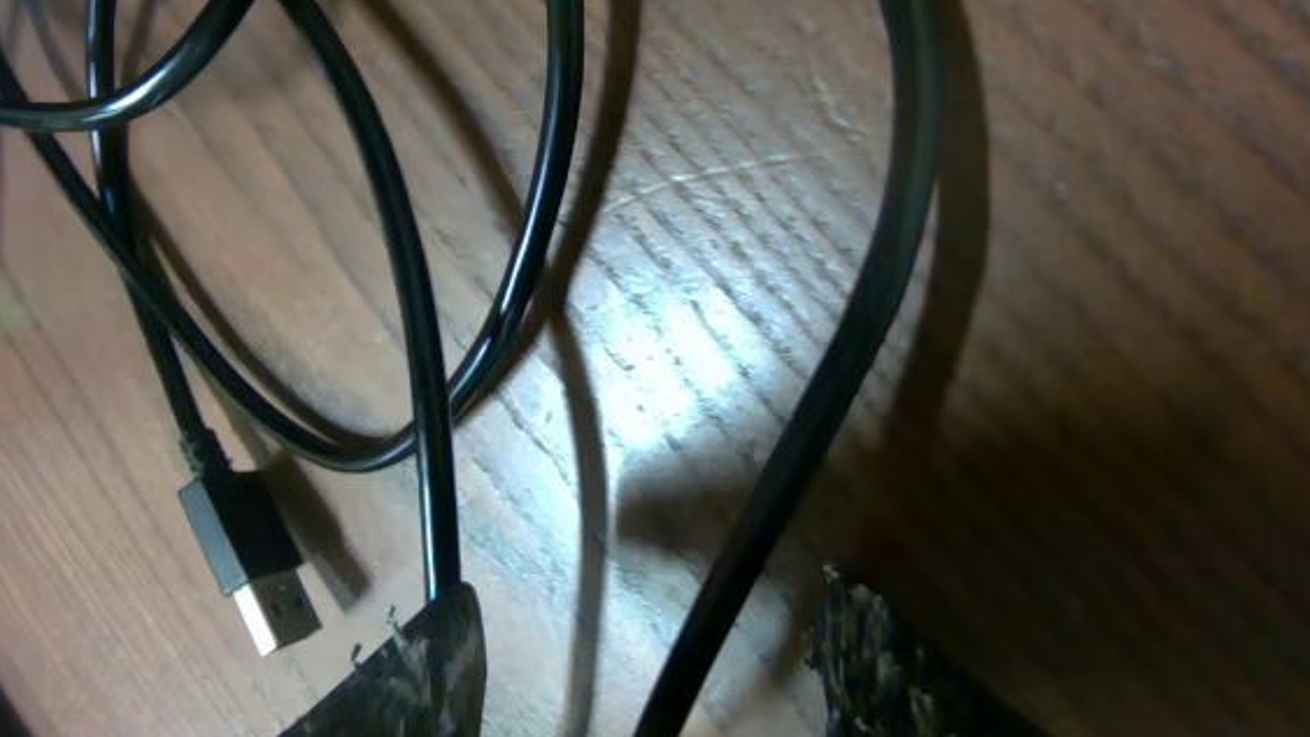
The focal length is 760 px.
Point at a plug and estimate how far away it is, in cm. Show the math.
Position in the image: (236, 519)
Edge pixels: (207, 465), (294, 640)
Apparent span = √((294 − 207)² + (640 − 465)²) = 195 px
Real span ≈ 3.6 cm
Distance from the camera = focal length × real span ÷ apparent span = 760 × 3.6 ÷ 195 = 14.0 cm
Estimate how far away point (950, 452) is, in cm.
8.6
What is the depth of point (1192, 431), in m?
0.075
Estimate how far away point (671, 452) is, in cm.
10.2
